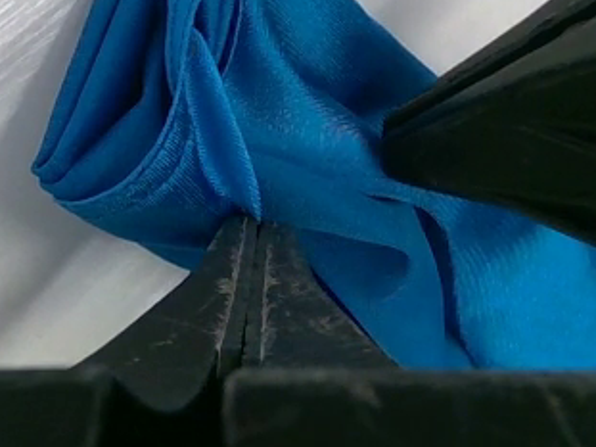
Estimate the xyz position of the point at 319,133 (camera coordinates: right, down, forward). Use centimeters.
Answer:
(0.5, -2.1, 17.6)

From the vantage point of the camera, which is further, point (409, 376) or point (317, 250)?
point (317, 250)

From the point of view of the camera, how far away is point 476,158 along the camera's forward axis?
0.535 feet

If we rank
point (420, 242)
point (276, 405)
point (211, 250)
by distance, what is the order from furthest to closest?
point (420, 242) > point (211, 250) > point (276, 405)

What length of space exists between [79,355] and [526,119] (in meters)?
0.114

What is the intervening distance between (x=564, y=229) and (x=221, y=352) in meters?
0.105

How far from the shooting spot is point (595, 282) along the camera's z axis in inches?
8.72

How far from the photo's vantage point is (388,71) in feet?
0.636

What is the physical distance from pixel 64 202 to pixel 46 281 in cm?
3.1

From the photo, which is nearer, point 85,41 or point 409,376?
point 409,376

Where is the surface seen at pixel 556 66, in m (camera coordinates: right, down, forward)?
(0.049, -0.030, 0.139)

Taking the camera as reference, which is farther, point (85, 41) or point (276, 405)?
point (85, 41)

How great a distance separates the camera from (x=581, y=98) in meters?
0.141

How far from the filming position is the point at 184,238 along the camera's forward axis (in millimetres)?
152

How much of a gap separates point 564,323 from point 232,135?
5.00 inches

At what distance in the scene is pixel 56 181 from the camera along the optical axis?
0.492ft

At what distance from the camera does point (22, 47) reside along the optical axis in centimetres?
15.6

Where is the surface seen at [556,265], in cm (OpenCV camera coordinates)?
(7.3, 1.1, 21.3)

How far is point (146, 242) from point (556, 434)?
0.130 metres

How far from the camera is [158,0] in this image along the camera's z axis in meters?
0.157

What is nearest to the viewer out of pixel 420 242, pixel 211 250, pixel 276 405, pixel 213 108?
pixel 276 405

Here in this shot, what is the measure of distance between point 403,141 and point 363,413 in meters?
0.140

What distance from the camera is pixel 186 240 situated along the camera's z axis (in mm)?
152
